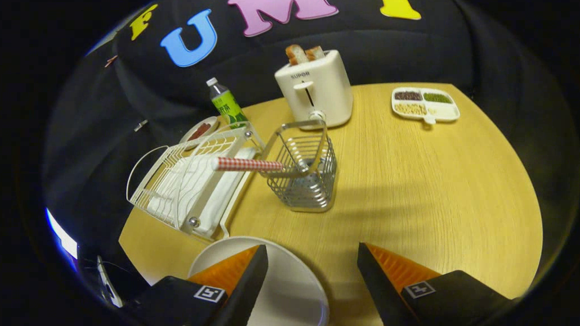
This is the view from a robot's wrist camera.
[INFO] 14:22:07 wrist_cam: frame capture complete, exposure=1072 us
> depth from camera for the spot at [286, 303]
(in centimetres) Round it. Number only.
15
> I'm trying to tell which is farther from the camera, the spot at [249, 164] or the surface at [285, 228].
surface at [285, 228]
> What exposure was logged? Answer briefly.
1072 us
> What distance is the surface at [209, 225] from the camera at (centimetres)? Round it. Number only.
30
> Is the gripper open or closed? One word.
Open
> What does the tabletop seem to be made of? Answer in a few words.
Light wood
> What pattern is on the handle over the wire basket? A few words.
Red and white checks
